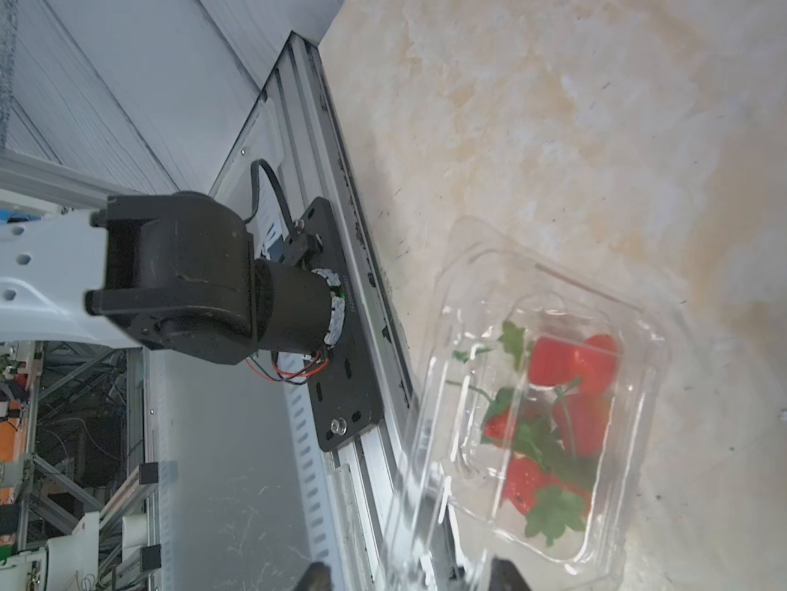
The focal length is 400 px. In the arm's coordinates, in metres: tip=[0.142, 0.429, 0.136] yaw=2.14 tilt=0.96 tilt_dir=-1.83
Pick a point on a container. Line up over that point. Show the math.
Container: pixel (541, 370)
Where the gripper would land: (599, 494)
Offset right in the picture: about -0.022 m
Offset up in the picture: about 0.052 m
Picture right, in the arm's axes = (cos(yaw), sin(yaw)) = (cos(2.14), sin(2.14)) = (-0.539, 0.842)
Picture up, in the arm's axes = (-sin(yaw), cos(yaw)) = (-0.842, -0.539)
Move = offset right * picture right + offset up * picture up = -0.022 * (-0.539, 0.842) + 0.052 * (-0.842, -0.539) = (-0.032, -0.047) m
Target = tip + move = (0.142, 0.429) + (-0.032, -0.047) = (0.110, 0.382) m
Length of the move = sqrt((-0.032)^2 + (-0.047)^2) = 0.057 m
Lined up before moving (within 0.02 m)? 0.057 >= 0.02, so no
